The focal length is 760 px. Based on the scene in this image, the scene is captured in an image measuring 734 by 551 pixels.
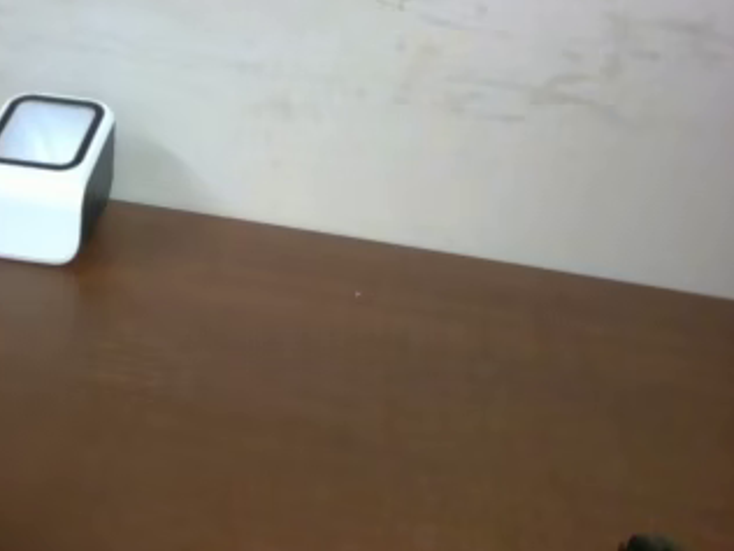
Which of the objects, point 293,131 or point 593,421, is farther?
point 293,131

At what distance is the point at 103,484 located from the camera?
0.33 metres

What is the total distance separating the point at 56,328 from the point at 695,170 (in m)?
0.47

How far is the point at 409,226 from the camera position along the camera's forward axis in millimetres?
638

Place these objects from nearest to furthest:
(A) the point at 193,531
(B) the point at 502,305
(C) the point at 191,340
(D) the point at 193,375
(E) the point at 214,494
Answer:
1. (A) the point at 193,531
2. (E) the point at 214,494
3. (D) the point at 193,375
4. (C) the point at 191,340
5. (B) the point at 502,305

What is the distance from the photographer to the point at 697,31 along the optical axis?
1.840ft

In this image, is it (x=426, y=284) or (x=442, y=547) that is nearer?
(x=442, y=547)

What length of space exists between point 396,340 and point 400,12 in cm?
23.9

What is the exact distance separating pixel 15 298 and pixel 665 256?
490mm

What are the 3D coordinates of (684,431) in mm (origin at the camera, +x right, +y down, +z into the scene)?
(179, 90, 472)

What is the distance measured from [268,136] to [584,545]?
0.38 metres

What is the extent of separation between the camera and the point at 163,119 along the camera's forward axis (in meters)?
0.60

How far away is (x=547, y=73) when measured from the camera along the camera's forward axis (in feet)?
1.90

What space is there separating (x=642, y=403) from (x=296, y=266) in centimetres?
24.8

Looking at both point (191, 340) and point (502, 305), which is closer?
point (191, 340)

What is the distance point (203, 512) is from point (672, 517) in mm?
230

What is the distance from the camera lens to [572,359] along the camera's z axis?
525 millimetres

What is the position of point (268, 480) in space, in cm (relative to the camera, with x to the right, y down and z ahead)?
(-4.8, 9.9, 35.9)

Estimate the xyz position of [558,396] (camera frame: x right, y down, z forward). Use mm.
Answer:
(112, 73, 480)

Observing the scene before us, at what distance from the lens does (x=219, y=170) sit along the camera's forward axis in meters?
0.62

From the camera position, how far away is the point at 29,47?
582mm

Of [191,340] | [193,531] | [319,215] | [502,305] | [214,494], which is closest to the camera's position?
[193,531]

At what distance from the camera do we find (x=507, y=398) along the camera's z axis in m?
0.47
